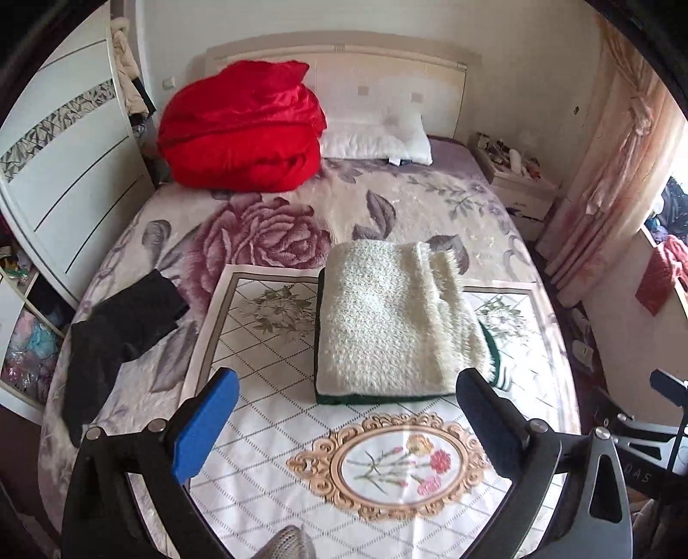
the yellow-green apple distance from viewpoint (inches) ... No yellow-green apple in this image.
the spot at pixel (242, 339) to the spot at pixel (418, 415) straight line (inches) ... 13.9
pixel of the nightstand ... (515, 180)
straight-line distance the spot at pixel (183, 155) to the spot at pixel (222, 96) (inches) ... 8.6
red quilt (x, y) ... (245, 129)
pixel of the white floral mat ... (266, 386)
